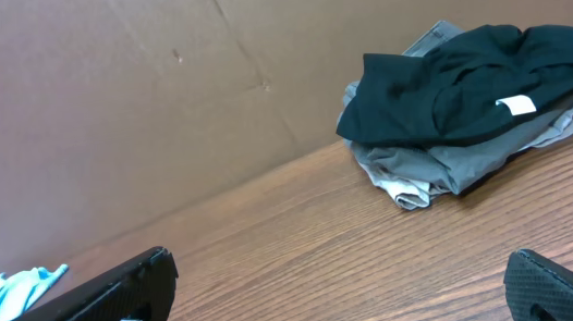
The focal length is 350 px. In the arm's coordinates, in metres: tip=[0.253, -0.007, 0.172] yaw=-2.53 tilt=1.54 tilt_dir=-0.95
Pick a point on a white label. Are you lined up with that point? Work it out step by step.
White label: pixel (521, 105)
Going straight down, the gripper lands: below the picture
Gap right in the picture ≈ 0.144 m
Gap up in the picture ≈ 0.268 m
Picture right, in the arm's axes = (cos(yaw), sin(yaw)) = (cos(-2.53), sin(-2.53)) = (-0.819, -0.574)
Picture up, in the arm's axes = (-sin(yaw), cos(yaw)) = (0.574, -0.819)
Move = gap right × picture right + gap up × picture up = 0.144 × (-0.819, -0.574) + 0.268 × (0.574, -0.819) = (0.036, -0.302) m
Target = tip + move = (0.253, -0.007) + (0.036, -0.302) = (0.289, -0.309) m
Distance to move = √(0.036² + (-0.302)²) = 0.304 m
Lined up (within 0.02 m)? 0.304 ≥ 0.02, so no
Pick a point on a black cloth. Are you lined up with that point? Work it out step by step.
Black cloth: pixel (422, 105)
Going straight down, the gripper lands: below the picture
Gap right in the picture ≈ 0.053 m
Gap up in the picture ≈ 0.293 m
Picture right, in the arm's axes = (cos(yaw), sin(yaw)) = (cos(-2.53), sin(-2.53)) = (-0.819, -0.574)
Picture up, in the arm's axes = (-sin(yaw), cos(yaw)) = (0.574, -0.819)
Move = gap right × picture right + gap up × picture up = 0.053 × (-0.819, -0.574) + 0.293 × (0.574, -0.819) = (0.125, -0.270) m
Target = tip + move = (0.253, -0.007) + (0.125, -0.270) = (0.378, -0.277) m
Distance to move = √(0.125² + (-0.270)²) = 0.298 m
Lined up (within 0.02 m)? 0.298 ≥ 0.02, so no
